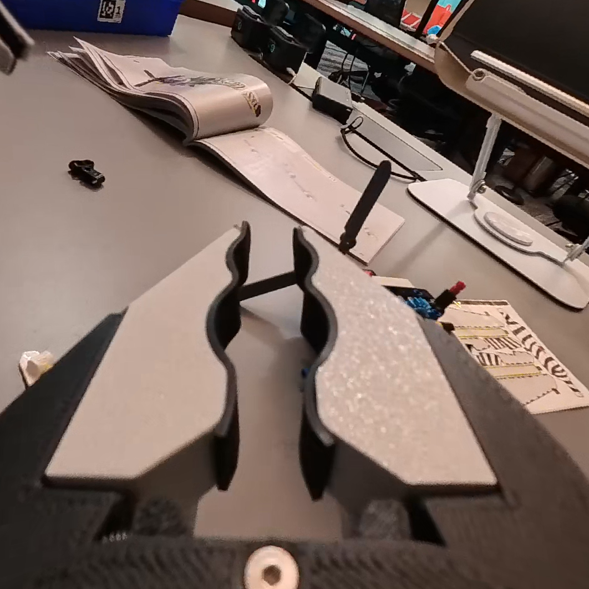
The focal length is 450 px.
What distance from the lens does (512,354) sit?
13.69 inches

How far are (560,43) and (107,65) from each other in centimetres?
43.2

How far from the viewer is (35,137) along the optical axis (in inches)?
11.98

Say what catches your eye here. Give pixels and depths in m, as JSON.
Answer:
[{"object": "sticker sheet", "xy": [514, 358], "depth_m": 0.345}, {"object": "open instruction booklet", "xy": [204, 105], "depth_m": 0.388}]

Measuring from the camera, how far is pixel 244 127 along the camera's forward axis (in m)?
0.449

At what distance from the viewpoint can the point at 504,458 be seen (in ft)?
0.229

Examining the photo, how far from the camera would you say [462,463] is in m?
0.069

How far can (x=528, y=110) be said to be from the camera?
16.45 inches

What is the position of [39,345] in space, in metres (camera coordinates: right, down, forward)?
(-0.111, 0.021, 0.191)

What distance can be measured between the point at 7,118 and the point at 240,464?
0.973ft

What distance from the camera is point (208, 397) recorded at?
3.01 inches

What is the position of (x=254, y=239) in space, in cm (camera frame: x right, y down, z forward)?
(-3.1, -4.1, 32.2)

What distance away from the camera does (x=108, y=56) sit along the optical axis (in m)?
0.441

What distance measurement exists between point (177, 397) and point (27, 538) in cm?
2.7
